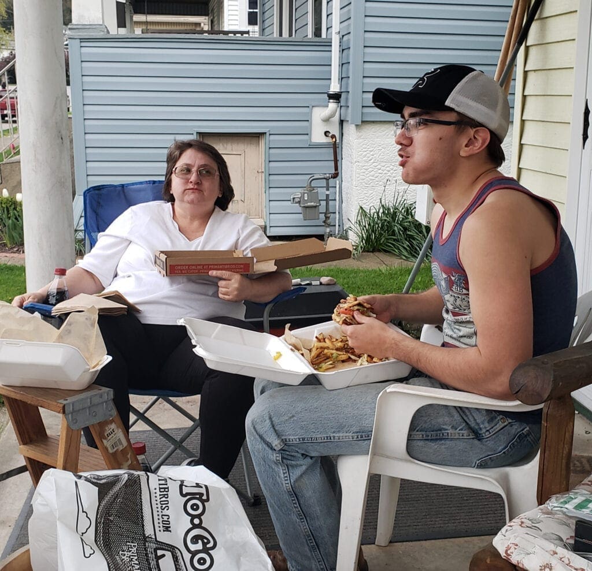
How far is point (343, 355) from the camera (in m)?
1.881
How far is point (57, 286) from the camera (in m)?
2.641
